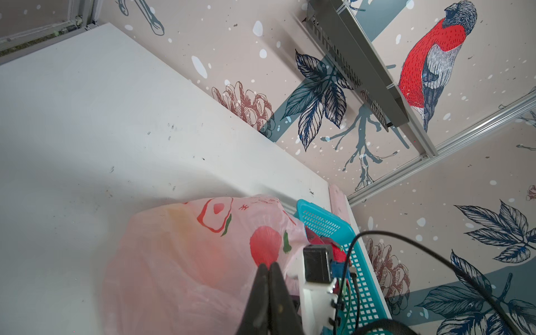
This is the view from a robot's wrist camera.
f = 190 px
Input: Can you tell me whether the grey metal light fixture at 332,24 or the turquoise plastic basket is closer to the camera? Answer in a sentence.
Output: Pretty sure it's the grey metal light fixture.
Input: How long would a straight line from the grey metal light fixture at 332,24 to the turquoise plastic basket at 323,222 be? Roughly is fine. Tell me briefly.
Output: Around 44 cm, point to point.
